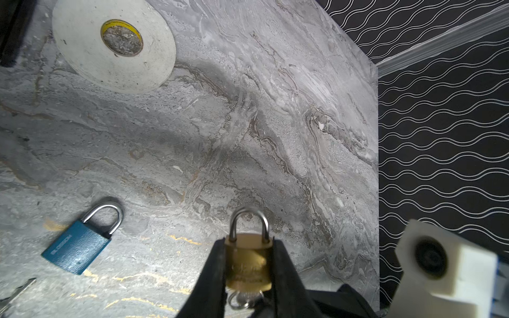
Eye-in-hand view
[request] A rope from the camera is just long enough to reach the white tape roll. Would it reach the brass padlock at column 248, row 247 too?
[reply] Yes
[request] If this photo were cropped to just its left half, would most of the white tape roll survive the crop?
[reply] Yes
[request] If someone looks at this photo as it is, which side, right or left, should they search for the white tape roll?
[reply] Left
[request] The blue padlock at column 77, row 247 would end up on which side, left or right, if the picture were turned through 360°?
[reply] Left
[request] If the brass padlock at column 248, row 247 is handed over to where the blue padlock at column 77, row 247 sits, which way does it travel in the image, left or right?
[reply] Left
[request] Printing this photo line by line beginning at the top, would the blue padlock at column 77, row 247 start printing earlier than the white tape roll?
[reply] No
